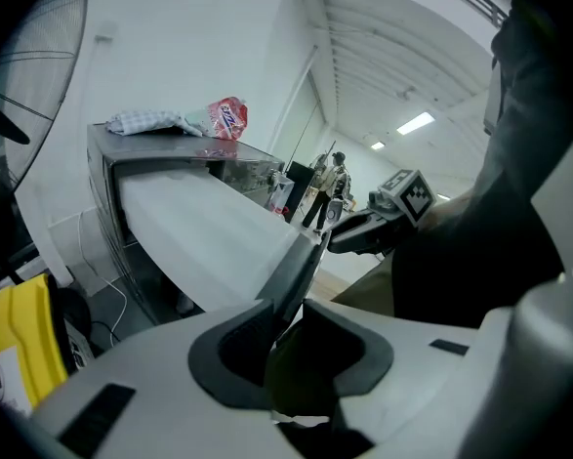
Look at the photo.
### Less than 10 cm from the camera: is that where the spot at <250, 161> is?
no

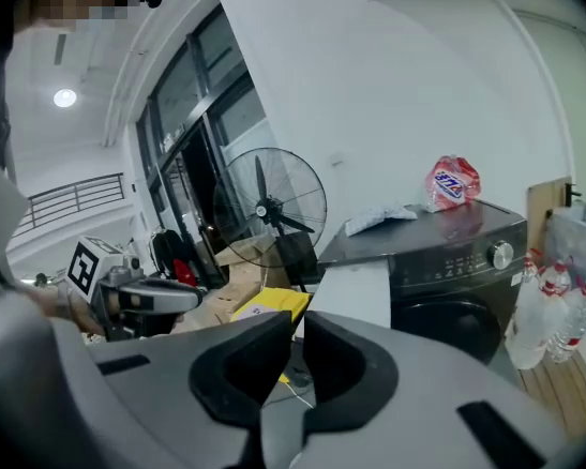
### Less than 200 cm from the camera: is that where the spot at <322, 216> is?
yes

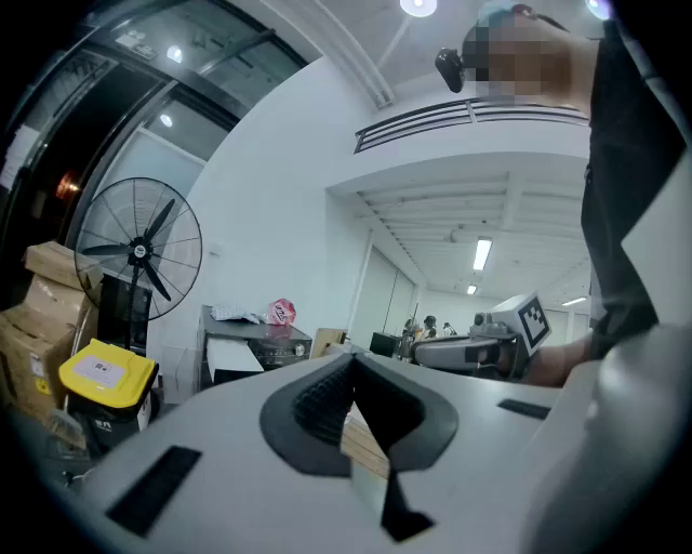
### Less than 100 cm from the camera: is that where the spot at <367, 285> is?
no

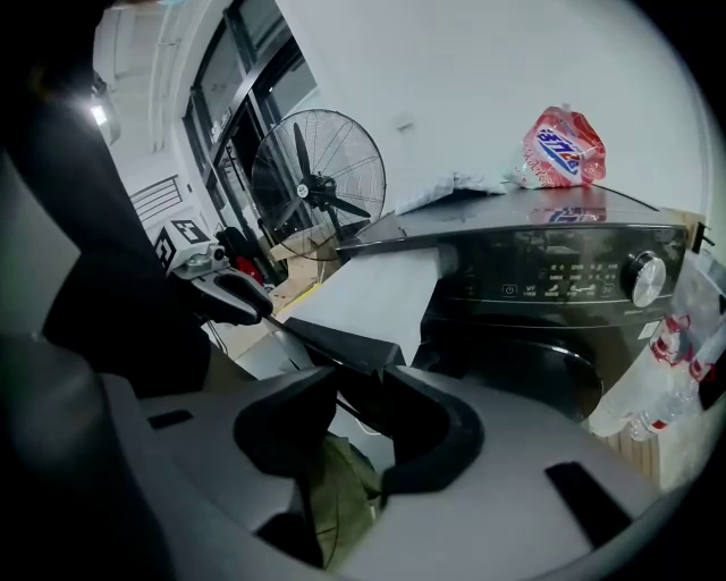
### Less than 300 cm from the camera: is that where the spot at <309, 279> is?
yes

